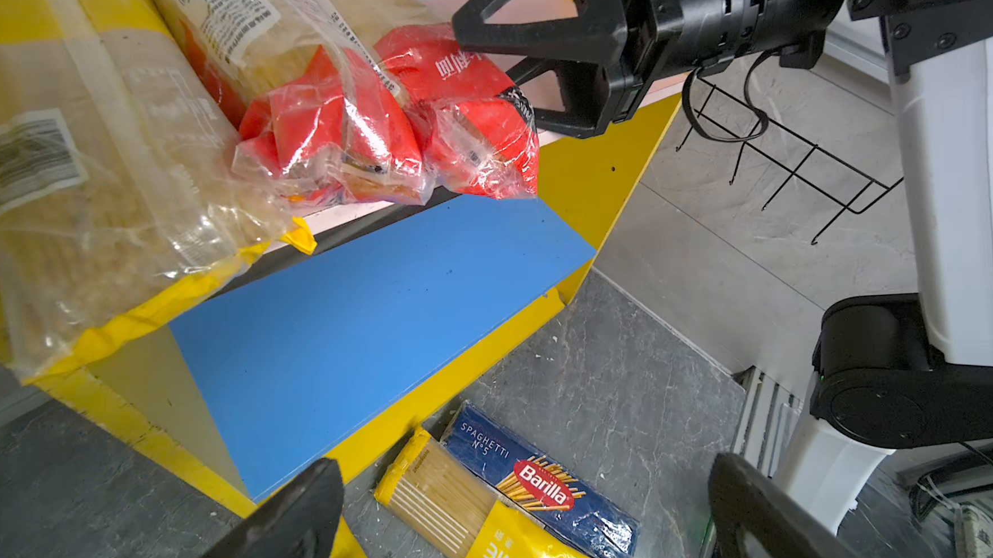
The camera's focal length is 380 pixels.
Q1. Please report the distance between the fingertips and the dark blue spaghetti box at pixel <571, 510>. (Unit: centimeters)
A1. 43.9

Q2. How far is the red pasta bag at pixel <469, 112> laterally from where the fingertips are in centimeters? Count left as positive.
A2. 2.3

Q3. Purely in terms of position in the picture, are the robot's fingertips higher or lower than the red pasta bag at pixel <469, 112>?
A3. lower

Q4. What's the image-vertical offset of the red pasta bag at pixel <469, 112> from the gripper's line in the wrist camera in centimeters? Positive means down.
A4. -6.9

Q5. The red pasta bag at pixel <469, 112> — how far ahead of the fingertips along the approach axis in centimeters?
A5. 11.4

